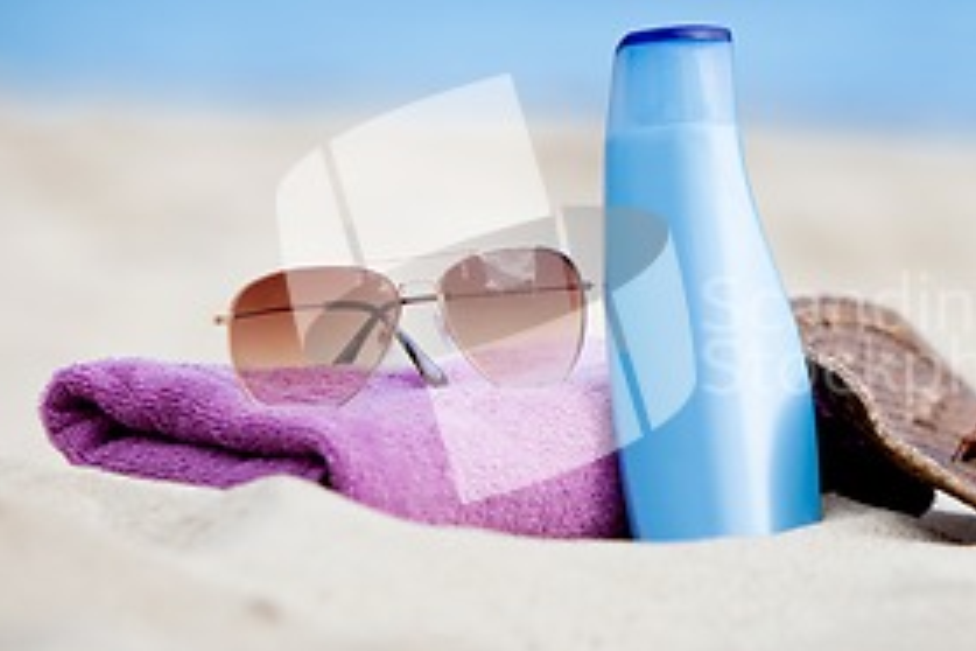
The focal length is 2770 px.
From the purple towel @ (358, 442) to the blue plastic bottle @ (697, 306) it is 0.14 meters.
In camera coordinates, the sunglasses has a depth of 1.10 meters.
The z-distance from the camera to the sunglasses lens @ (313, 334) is 1.08 meters.
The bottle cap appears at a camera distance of 1.04 meters.
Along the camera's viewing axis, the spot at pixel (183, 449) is 1.05 meters out.
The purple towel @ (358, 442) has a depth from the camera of 1.00 meters.
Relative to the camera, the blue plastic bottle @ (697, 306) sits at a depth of 1.03 meters.
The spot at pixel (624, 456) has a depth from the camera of 1.05 meters.
